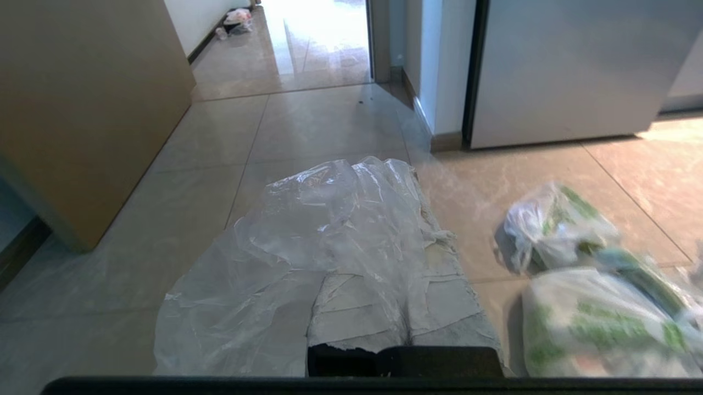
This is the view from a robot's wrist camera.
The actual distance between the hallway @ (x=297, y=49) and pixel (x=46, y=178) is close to 170.5 centimeters.
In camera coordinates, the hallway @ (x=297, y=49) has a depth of 230.1 centimeters.
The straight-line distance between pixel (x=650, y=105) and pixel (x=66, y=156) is 182.6 centimeters.
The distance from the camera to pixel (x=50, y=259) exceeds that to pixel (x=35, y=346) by 21.2 centimeters.
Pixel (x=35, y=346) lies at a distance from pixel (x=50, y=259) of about 31.1 centimeters.
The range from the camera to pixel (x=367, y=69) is 194.4 centimeters.
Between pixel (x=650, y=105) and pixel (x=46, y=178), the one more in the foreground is pixel (x=46, y=178).
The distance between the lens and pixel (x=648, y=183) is 108.2 centimeters.
